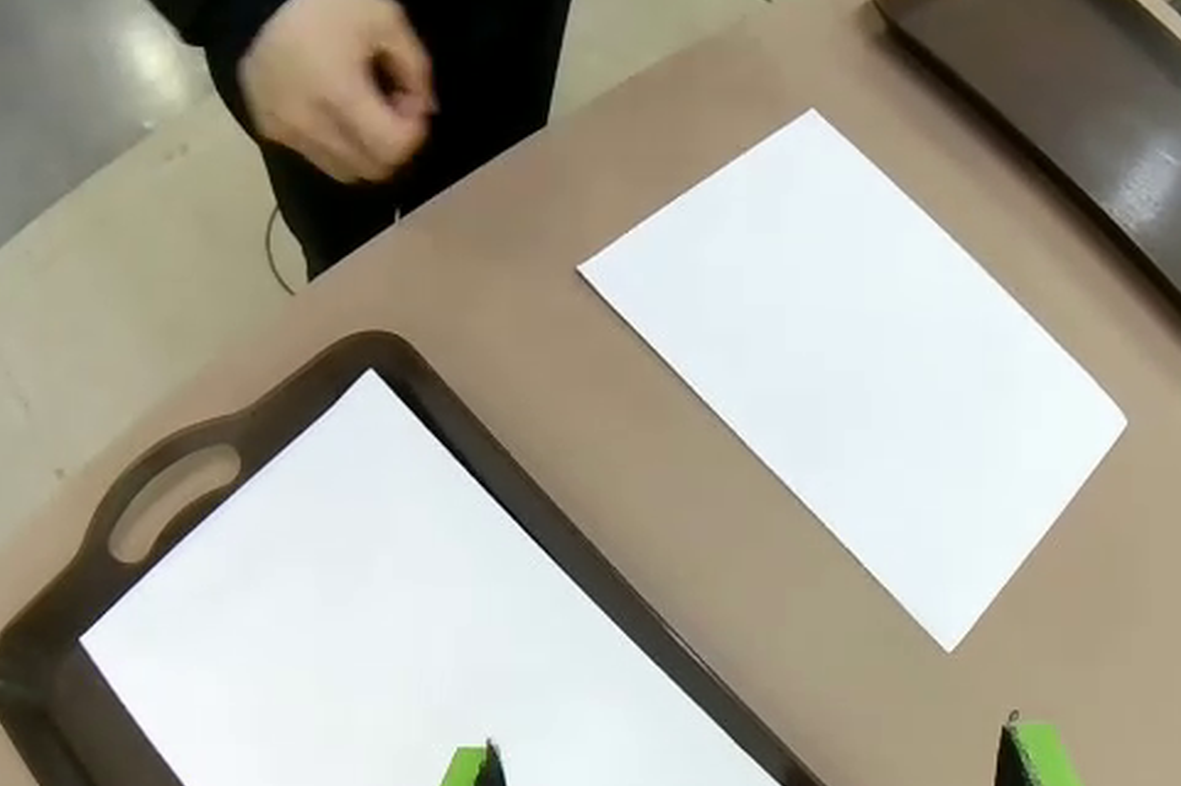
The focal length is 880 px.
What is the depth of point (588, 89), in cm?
161.1
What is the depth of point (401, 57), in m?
0.363
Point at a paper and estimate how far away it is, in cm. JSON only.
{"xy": [917, 408], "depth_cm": 50.9}
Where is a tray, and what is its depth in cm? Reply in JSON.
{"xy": [1108, 99], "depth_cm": 63.5}
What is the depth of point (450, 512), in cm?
42.5
